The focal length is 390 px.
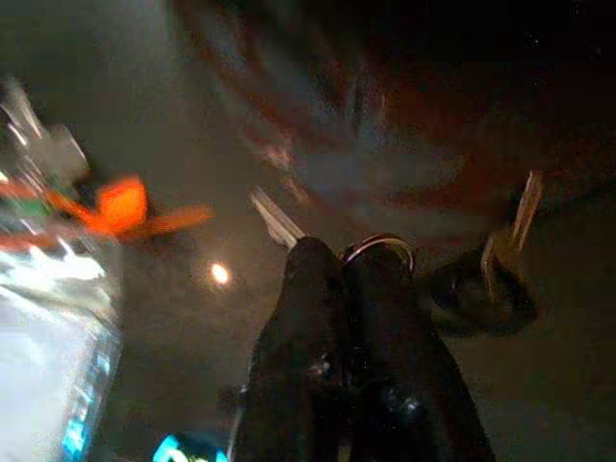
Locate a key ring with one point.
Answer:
[379, 245]

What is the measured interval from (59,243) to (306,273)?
83 mm

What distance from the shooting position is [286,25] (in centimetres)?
14.9

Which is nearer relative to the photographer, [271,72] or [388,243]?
[388,243]

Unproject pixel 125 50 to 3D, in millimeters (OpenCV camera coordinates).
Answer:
(-70, -67, 148)

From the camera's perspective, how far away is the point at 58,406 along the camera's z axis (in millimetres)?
106

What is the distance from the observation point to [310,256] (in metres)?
0.08

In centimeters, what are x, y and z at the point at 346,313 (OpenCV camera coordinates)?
(0.7, 1.5, 6.8)

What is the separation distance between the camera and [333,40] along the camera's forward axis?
0.15 m

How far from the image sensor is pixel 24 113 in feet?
0.45

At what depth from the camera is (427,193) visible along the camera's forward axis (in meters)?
0.13

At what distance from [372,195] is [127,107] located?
0.09 meters

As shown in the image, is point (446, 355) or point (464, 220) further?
point (464, 220)

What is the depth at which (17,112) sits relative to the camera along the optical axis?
136 mm

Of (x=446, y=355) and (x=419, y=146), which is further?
(x=419, y=146)

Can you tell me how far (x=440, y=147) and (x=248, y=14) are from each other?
9.0cm

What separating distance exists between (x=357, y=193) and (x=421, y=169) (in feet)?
0.08

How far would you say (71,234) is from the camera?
0.12 m
